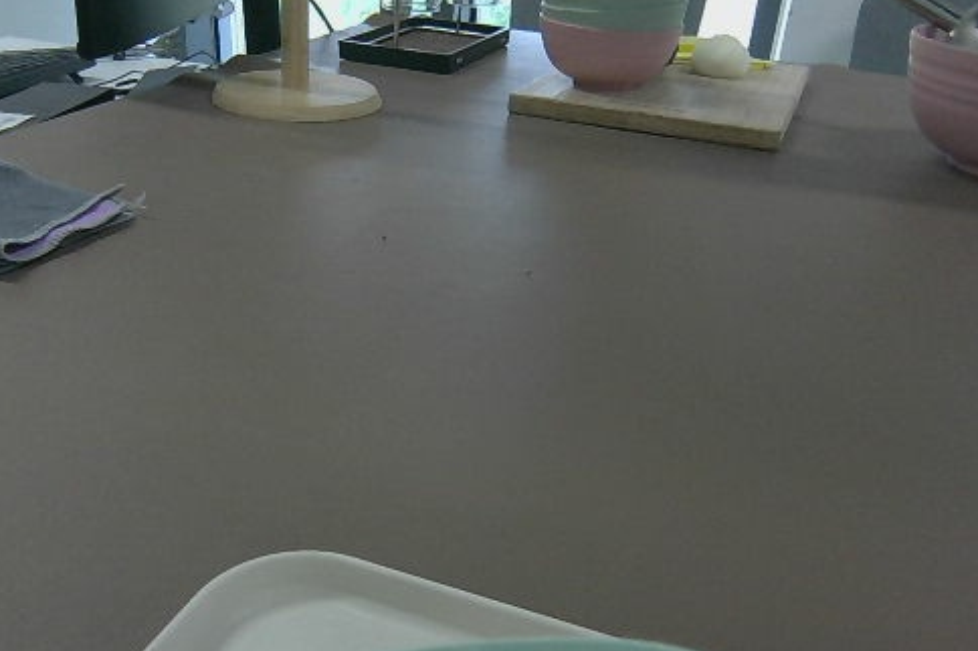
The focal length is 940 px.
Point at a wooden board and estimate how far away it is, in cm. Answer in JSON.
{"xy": [748, 110], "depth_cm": 83.1}
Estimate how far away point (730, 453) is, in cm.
37.8
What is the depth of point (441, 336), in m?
0.46
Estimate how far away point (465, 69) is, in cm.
100.6
